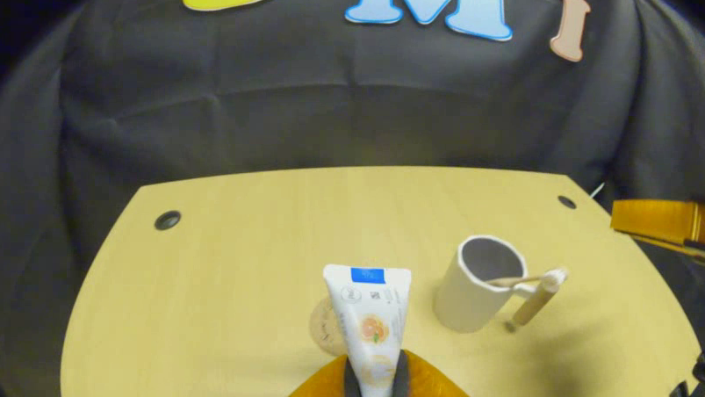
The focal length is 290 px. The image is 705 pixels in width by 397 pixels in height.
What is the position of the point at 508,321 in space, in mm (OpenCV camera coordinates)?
(212, 184, 299)

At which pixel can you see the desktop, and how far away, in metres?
(235,314), 0.300 metres

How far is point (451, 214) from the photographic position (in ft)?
1.648

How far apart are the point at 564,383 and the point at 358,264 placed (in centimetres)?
35.7

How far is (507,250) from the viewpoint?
27.3 centimetres

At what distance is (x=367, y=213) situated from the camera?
19.30 inches

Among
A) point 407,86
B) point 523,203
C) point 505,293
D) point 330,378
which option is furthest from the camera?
point 407,86

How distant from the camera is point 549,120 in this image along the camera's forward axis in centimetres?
72.0

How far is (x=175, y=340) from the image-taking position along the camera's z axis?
0.252 m

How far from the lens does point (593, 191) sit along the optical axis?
35.33 inches

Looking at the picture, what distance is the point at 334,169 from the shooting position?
62.5 cm

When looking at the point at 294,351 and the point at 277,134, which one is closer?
the point at 294,351

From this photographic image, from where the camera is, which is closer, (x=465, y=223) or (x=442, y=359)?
(x=442, y=359)

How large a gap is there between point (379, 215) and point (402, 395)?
0.409 meters

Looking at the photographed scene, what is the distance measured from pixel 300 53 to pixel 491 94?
0.516m

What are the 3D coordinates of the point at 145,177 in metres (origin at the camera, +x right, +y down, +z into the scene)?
(-0.614, -0.098, 0.657)

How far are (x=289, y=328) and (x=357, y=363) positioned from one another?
0.724ft

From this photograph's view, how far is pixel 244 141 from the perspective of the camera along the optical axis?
66.7cm
